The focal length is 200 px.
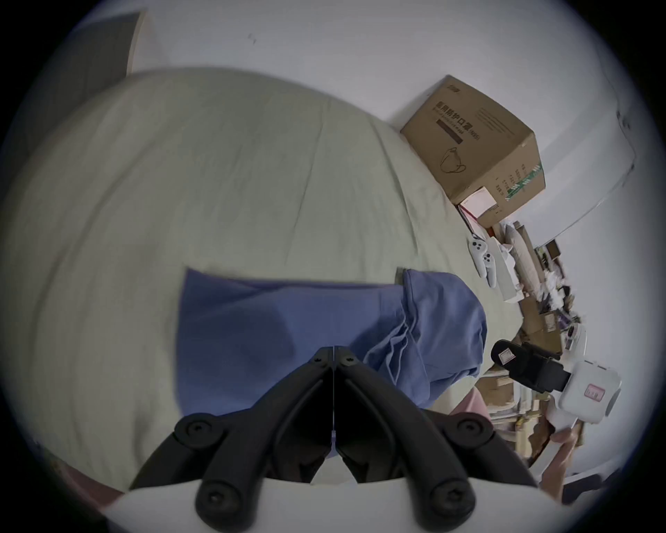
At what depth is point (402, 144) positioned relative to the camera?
746 mm

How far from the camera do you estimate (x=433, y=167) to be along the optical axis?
0.777 m

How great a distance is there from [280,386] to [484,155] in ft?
3.059

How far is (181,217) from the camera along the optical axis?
16.5 cm

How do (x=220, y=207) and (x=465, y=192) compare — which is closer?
(x=220, y=207)

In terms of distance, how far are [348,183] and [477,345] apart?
0.363 metres

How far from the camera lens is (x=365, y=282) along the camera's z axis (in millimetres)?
247

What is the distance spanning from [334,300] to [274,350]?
81 mm

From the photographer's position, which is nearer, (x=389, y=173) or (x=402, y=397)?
(x=402, y=397)

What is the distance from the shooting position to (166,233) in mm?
150

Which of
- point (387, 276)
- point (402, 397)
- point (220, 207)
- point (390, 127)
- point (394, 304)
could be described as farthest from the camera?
point (390, 127)

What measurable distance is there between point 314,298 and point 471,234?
747mm

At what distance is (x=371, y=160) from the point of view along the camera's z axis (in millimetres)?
449

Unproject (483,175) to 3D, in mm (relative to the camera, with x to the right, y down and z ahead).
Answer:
(587, -360, 572)

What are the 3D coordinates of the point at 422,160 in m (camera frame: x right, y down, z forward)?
(0.436, -0.522, 0.810)

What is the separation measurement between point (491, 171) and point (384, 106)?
0.656m

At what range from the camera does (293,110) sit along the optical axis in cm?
41.3

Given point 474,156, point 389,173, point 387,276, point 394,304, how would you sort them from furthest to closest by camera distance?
point 474,156, point 389,173, point 387,276, point 394,304

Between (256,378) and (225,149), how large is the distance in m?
0.305

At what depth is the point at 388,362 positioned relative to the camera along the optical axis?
0.611 feet

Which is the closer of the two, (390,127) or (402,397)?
(402,397)

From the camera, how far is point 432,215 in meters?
0.476

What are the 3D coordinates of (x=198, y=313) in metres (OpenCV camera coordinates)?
(-0.113, 0.039, 0.138)
